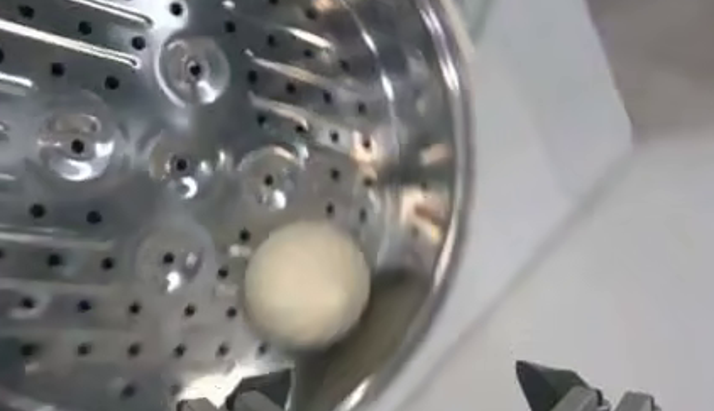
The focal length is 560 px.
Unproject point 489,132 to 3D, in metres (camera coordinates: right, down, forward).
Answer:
(0.141, -0.077, 0.596)

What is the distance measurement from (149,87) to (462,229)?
0.609ft

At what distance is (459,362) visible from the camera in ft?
1.879

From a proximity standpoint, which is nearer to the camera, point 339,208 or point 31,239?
point 31,239

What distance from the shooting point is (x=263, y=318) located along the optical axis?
324 millimetres

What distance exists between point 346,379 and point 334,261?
67mm

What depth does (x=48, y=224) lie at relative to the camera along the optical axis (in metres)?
0.282

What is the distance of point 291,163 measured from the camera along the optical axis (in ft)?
1.108

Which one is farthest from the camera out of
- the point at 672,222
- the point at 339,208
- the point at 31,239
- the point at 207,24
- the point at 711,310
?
the point at 672,222

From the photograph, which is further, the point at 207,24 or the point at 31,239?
the point at 207,24

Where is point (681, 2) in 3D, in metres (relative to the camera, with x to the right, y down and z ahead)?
(0.627, -0.392, 1.077)

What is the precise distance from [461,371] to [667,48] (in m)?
0.721

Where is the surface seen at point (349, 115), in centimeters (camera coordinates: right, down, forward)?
(-0.4, -5.5, 35.0)

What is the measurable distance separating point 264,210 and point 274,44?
0.095 metres

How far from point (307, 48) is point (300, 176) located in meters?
0.075

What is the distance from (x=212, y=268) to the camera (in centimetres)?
32.7

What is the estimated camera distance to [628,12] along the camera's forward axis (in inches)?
45.58

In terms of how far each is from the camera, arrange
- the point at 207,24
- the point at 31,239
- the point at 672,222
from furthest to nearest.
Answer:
the point at 672,222 → the point at 207,24 → the point at 31,239

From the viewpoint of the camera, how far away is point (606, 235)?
63.2 cm

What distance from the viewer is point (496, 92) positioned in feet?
1.970

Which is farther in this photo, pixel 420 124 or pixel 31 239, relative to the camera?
pixel 420 124

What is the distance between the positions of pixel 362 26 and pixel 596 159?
1.447 ft

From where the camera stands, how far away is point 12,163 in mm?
272
